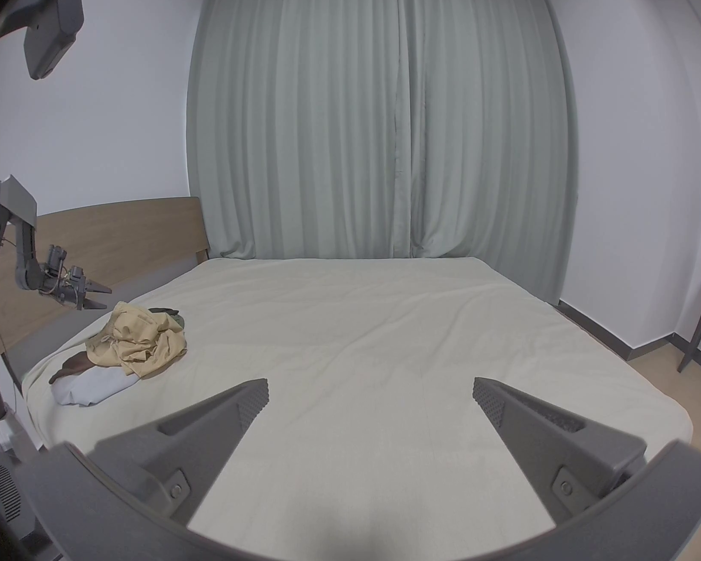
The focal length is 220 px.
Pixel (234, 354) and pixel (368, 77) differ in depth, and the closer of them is pixel (234, 354).
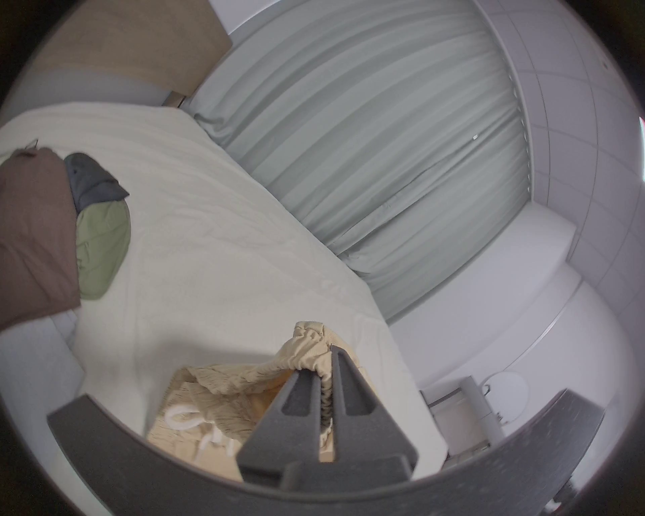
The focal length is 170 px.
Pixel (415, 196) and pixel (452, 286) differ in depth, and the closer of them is pixel (415, 196).
